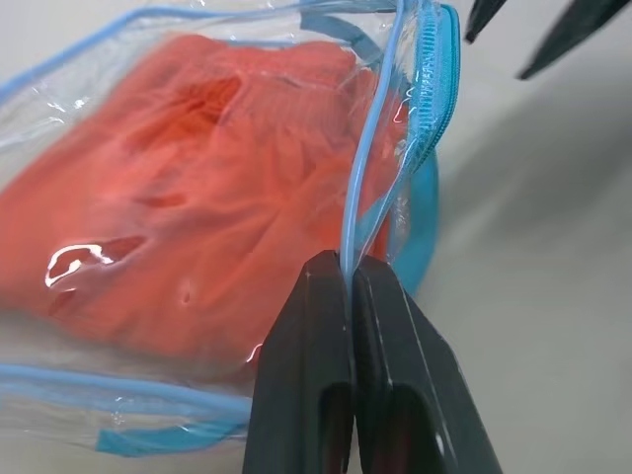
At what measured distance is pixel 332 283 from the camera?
0.238ft

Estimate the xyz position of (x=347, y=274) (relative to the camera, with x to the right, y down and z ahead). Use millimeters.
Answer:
(6, 7, 80)

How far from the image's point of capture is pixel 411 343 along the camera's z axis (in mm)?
63

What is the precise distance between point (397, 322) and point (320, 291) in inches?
0.57

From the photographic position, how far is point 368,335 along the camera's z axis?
0.216 feet

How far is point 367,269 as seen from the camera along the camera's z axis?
0.263 ft

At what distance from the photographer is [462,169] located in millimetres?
211

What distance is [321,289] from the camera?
2.78 inches

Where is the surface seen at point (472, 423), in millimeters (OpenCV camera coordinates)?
(23, 27, 56)

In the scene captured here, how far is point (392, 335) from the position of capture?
0.064m

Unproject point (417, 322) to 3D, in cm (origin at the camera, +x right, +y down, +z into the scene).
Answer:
(1.7, 1.4, 6.7)

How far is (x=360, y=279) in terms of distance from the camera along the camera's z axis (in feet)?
0.252

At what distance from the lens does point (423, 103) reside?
0.110 metres

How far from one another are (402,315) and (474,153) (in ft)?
0.578
